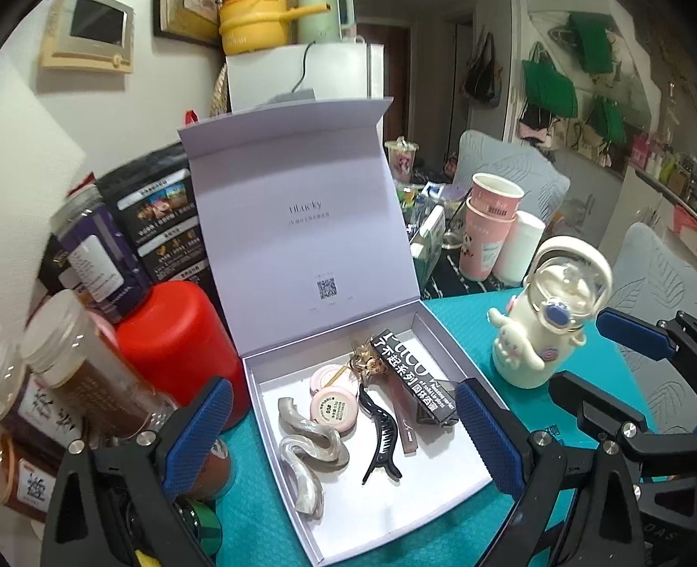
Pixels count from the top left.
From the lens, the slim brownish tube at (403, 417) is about 26.6 cm away.
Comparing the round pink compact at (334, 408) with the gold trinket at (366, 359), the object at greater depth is the gold trinket.
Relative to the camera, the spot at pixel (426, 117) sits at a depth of 295.1 cm.
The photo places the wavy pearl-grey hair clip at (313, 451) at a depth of 21.9 cm.
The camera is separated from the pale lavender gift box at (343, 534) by 18.3 cm.
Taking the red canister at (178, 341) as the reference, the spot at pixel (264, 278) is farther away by 9.2 cm.
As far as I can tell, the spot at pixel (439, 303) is 40.2 cm from the camera.
